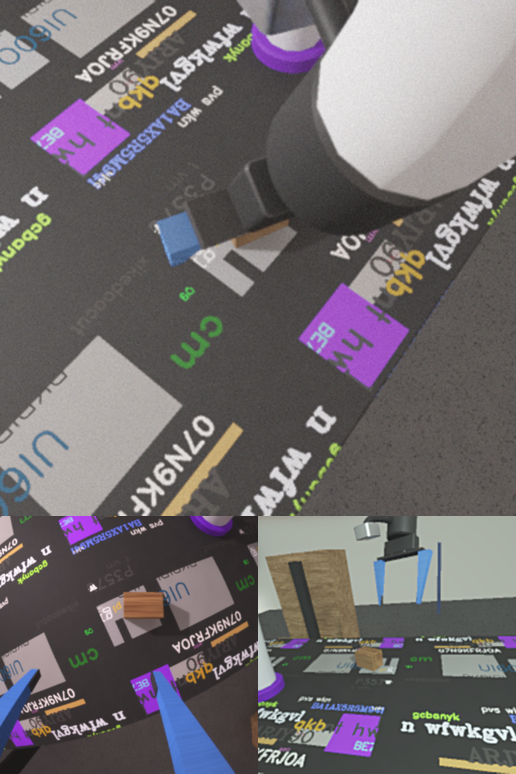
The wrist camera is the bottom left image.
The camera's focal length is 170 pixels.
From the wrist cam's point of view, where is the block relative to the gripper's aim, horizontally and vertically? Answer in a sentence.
Before approaching the block, the arm must first move 2.2 inches right and 1.3 inches up.
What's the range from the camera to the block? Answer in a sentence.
The block has a depth from the camera of 8.9 inches.
